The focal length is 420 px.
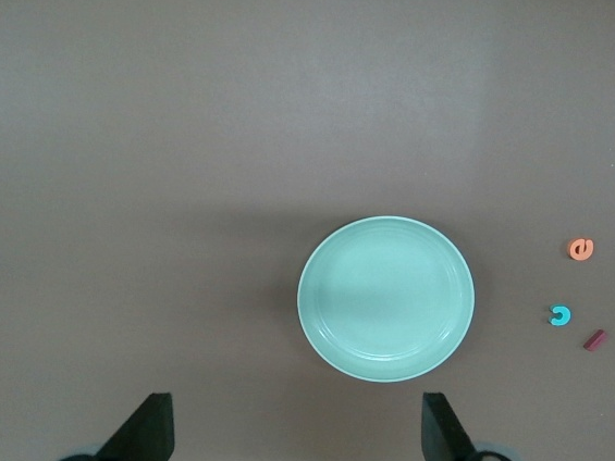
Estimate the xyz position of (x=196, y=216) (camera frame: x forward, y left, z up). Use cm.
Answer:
(49.5, 12.8, 1.5)

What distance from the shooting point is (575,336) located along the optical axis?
1.577 ft

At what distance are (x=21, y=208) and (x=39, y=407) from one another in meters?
0.266

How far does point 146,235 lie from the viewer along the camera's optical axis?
1.655 ft

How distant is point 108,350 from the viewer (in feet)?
1.762

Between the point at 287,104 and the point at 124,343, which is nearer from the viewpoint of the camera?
the point at 287,104

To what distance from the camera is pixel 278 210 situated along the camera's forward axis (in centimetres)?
48.5

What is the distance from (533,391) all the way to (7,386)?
0.675 m

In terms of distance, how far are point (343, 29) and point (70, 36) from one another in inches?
11.60

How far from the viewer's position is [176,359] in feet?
1.743

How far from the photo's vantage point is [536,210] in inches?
18.05

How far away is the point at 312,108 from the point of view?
460mm

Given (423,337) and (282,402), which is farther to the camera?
(282,402)

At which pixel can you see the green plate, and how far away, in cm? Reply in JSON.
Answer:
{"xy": [384, 297], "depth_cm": 48.8}

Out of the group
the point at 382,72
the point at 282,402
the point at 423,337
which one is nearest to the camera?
the point at 382,72

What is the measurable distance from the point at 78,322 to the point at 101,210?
0.149 metres

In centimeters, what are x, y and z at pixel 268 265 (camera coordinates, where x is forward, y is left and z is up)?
(49.8, 4.6, -4.2)

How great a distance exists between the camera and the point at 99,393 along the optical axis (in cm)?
55.0
